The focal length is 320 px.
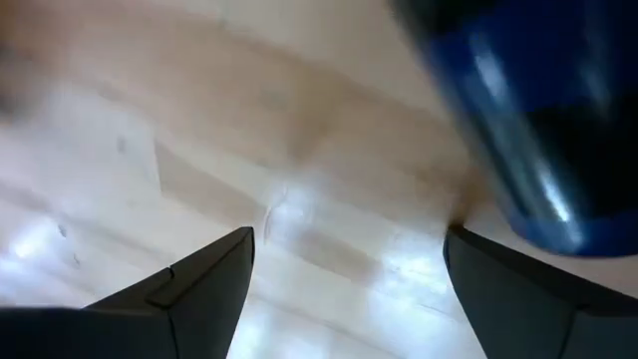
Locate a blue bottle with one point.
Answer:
[544, 130]

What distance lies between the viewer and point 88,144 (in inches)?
5.28

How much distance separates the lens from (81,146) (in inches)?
5.38

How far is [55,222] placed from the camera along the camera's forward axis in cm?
19.7

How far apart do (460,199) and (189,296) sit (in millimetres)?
78

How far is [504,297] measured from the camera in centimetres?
7.7

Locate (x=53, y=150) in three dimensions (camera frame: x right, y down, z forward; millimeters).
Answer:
(-122, -15, 145)

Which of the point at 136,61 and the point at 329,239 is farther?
the point at 329,239

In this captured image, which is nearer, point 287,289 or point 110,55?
point 110,55

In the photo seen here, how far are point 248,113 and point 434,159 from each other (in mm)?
57

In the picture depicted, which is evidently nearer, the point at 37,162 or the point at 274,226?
the point at 274,226

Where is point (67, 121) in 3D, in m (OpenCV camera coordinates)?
(-0.102, -0.025, 0.128)

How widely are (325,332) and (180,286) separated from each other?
141mm

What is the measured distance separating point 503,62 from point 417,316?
122 millimetres

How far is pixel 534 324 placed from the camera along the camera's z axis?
0.225ft

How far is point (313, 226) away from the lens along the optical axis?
126 millimetres

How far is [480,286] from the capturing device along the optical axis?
0.284 ft

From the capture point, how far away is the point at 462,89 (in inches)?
2.72
